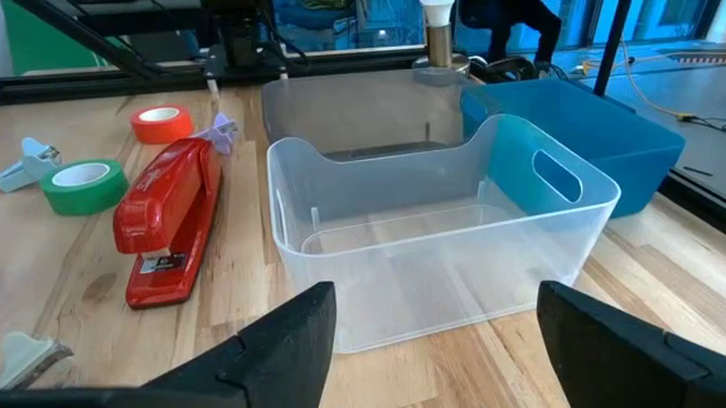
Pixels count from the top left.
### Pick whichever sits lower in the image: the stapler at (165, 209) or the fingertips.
The fingertips.

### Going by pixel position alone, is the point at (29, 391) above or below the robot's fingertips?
Below.

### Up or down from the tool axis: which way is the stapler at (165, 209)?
Down.

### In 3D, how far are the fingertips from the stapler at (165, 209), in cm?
23.7 cm.

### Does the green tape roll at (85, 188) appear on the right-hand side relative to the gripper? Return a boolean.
False

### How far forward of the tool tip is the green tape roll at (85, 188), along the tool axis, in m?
0.237 m.

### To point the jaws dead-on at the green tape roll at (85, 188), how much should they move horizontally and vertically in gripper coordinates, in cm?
Left: 28.4 cm and down: 3.5 cm.

